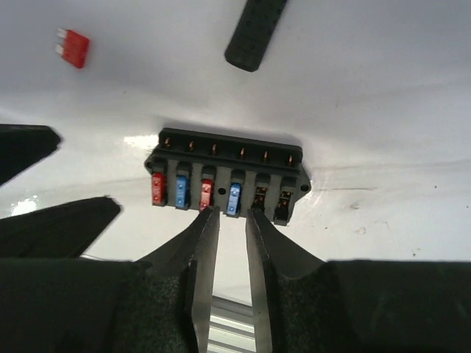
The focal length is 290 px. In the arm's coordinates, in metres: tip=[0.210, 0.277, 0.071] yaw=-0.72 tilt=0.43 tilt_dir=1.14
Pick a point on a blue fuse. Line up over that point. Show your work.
Blue fuse: pixel (234, 194)
Where the gripper would land: (233, 189)
Error right in the image ~ 0.000 m
Error up in the image ~ -0.004 m
Image right, in the arm's axes = (cos(yaw), sin(yaw)) = (cos(-0.72), sin(-0.72)) = (0.752, -0.659)
Image up, in the arm's axes = (-sin(yaw), cos(yaw)) = (0.659, 0.752)
Move = error right * image right + error up * image up = 0.000 * (0.752, -0.659) + (-0.004) * (0.659, 0.752) = (-0.003, -0.003) m
Goal = tip + move = (0.210, 0.277) + (-0.003, -0.003) = (0.207, 0.274) m
Length of the move = sqrt((-0.003)**2 + (-0.003)**2) = 0.004 m
Lined up before moving (within 0.02 m)? 0.004 < 0.02, so yes
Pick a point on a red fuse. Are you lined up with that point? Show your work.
Red fuse: pixel (74, 49)
Where the gripper would land: (233, 189)
Error right in the image ~ -0.100 m
Error up in the image ~ 0.075 m
Image right, in the arm's axes = (cos(yaw), sin(yaw)) = (cos(-0.72), sin(-0.72)) = (0.752, -0.659)
Image up, in the arm's axes = (-sin(yaw), cos(yaw)) = (0.659, 0.752)
Move = error right * image right + error up * image up = -0.100 * (0.752, -0.659) + 0.075 * (0.659, 0.752) = (-0.026, 0.122) m
Goal = tip + move = (0.210, 0.277) + (-0.026, 0.122) = (0.184, 0.399) m
Length of the move = sqrt((-0.026)**2 + 0.122**2) = 0.125 m
Lined up (within 0.02 m)? 0.125 >= 0.02, so no
